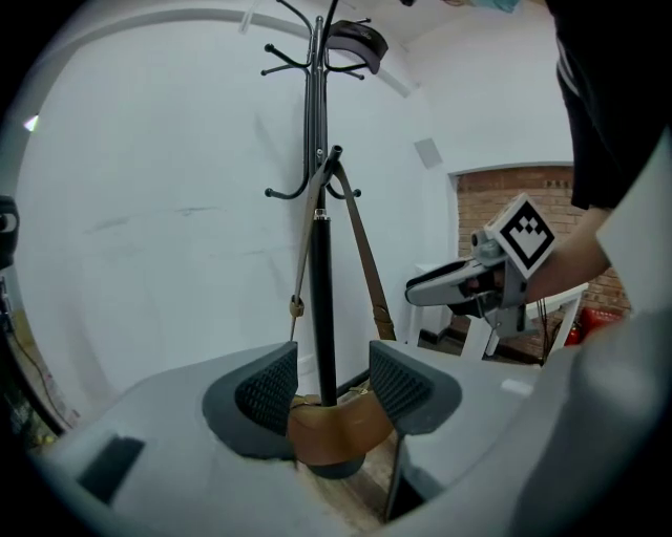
Locate a coat rack with one point. (Use 'missing' if it's out of view.)
Answer: (317, 283)
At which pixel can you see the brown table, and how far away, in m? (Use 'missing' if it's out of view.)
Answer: missing
Calculate the distance from the surface at (376, 188) to the surface at (236, 240). Measure in m.
Answer: The real-world distance between the surface at (376, 188) and the surface at (236, 240) is approximately 0.707 metres.
What depth does the camera see the surface at (438, 297) at? Measure in m.
Answer: The surface at (438, 297) is at a depth of 0.180 metres.
